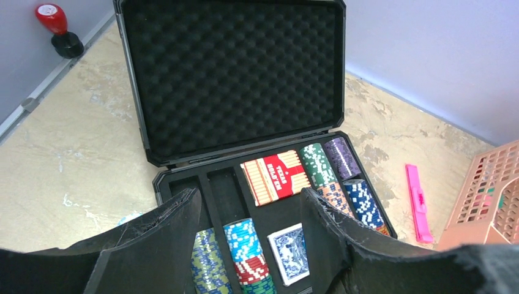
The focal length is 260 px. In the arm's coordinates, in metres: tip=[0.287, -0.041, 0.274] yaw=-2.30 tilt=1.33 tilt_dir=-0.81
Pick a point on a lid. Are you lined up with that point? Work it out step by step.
Lid: at (237, 61)
Going straight down, the gripper lands at: (204, 243)
Offset right in the image ≈ 0.014 m
Offset up in the image ≈ 0.244 m
Image right, in the arm's axes = (cos(yaw), sin(yaw)) = (cos(-2.30), sin(-2.30)) = (-0.666, -0.746)
Image up, in the arm's axes = (-sin(yaw), cos(yaw)) = (0.746, -0.666)
Move = offset right · image right + offset up · image up = 0.014 · (-0.666, -0.746) + 0.244 · (0.746, -0.666) = (0.173, -0.173) m
New position = tip + move = (0.287, -0.041) + (0.173, -0.173) = (0.460, -0.214) m
Distance to move = √(0.173² + (-0.173)²) = 0.245 m
Lined up (within 0.02 m)? 0.245 ≥ 0.02, so no
